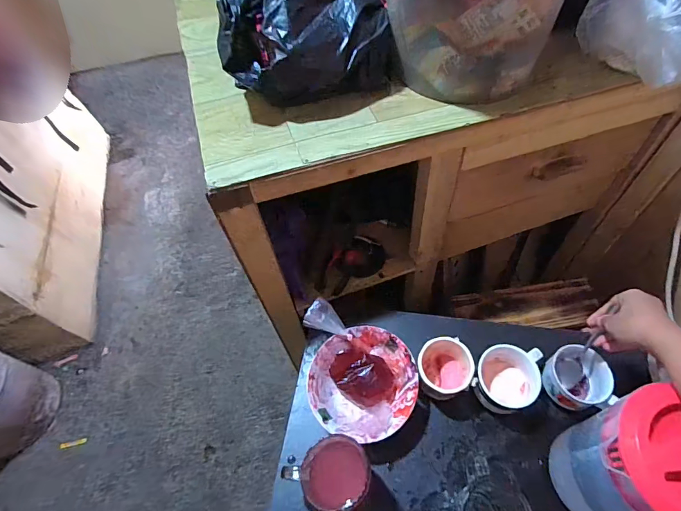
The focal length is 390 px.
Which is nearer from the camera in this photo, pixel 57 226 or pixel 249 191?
pixel 249 191

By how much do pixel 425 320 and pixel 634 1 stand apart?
541 mm

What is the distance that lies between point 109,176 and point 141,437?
134.3 cm

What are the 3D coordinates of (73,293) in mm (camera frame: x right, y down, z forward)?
(-979, 137, 1596)

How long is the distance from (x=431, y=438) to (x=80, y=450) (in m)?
1.319

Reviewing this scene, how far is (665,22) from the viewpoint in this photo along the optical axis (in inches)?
16.82

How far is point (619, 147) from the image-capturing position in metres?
0.739

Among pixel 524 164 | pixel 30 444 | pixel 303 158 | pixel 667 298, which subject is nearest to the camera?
pixel 303 158

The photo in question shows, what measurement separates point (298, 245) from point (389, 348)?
0.828 feet

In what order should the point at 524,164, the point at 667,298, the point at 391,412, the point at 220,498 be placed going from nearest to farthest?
1. the point at 391,412
2. the point at 524,164
3. the point at 667,298
4. the point at 220,498

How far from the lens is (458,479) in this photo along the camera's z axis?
0.540 m

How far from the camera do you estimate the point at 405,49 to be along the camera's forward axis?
1.632 ft

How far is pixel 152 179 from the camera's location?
6.994ft

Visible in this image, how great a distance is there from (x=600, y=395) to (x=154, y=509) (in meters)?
1.290

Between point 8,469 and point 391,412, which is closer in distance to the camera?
point 391,412

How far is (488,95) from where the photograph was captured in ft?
1.658

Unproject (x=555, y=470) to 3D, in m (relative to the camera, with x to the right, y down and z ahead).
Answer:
(0.285, 0.283, 0.504)

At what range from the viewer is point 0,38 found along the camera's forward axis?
1.366m

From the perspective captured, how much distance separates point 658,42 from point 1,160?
5.477 ft

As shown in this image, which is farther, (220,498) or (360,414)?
(220,498)

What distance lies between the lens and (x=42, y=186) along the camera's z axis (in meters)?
1.554

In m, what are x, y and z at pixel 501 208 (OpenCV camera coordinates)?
(0.332, -0.097, 0.764)

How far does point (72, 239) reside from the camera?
166.8 cm
